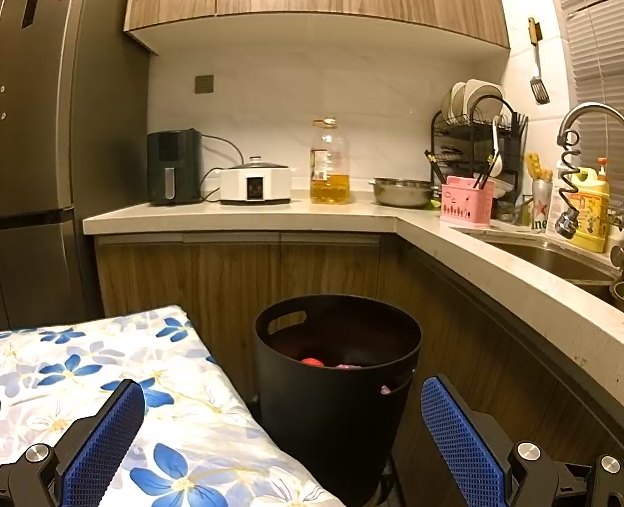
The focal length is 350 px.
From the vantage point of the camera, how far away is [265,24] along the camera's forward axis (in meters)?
1.10

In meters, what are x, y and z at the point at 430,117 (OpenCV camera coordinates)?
(0.557, -0.636, 1.444)

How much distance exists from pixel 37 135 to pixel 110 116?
1.134 ft

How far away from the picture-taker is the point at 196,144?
4.138 ft

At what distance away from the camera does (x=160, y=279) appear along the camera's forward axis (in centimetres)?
98.4

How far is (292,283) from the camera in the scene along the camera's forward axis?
1.01 m

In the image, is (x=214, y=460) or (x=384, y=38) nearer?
(x=214, y=460)

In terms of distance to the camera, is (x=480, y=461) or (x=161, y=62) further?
(x=161, y=62)

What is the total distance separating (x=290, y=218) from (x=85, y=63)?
2.791 feet

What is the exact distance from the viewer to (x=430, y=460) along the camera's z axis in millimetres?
646

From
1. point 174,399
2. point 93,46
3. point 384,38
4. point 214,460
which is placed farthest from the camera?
point 384,38

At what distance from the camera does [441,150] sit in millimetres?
1441

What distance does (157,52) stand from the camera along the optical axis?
1.27 meters

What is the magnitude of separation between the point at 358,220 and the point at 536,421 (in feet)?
2.35

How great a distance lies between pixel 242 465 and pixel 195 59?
62.34 inches

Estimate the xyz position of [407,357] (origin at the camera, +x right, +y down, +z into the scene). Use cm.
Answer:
(10.8, 11.3, 36.0)

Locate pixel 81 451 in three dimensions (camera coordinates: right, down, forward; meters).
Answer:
(-0.059, 0.050, 0.063)

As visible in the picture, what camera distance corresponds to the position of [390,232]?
968mm

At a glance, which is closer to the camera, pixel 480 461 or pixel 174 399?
pixel 480 461

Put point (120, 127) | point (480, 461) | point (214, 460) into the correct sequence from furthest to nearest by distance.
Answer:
1. point (120, 127)
2. point (214, 460)
3. point (480, 461)

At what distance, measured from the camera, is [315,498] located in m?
0.25

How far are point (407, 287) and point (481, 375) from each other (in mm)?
442

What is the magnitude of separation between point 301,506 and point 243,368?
0.87 metres
